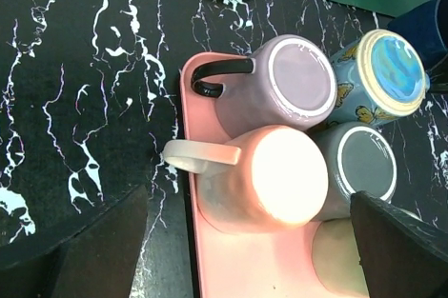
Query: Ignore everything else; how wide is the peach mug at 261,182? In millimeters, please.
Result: approximately 75 millimetres
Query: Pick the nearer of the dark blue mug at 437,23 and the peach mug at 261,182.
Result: the peach mug
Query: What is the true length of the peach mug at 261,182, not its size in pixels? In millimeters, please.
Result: approximately 112 millimetres
